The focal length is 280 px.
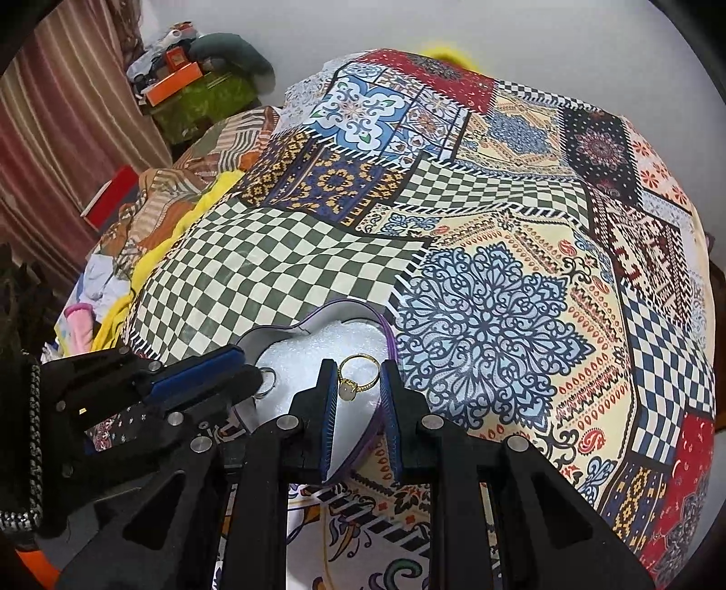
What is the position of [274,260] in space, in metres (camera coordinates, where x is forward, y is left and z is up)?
(0.232, 0.067, 0.034)

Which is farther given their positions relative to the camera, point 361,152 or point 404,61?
point 404,61

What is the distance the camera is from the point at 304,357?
15.8 centimetres

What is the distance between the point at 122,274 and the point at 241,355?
62.8 centimetres

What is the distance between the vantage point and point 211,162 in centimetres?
72.4

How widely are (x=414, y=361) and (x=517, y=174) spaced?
0.282 m

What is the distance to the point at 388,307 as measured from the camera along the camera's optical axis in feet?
0.584

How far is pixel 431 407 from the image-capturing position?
14.7cm

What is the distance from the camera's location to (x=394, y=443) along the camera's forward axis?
0.244 ft

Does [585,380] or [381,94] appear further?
[381,94]

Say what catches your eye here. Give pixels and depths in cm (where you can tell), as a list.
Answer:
- silver ring (268, 382)
- box (327, 338): 16.0 cm
- gold ring (359, 376)

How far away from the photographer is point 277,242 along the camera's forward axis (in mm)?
238

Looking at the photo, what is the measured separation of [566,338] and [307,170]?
31.5 cm

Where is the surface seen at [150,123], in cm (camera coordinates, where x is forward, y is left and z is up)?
(103.0, 114.2, 99.4)

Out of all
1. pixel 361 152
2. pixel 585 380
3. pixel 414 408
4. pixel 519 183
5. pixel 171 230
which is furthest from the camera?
pixel 171 230

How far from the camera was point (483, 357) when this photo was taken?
0.483ft

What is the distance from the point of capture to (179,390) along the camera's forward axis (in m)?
0.107

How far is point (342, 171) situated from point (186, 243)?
7.72 inches
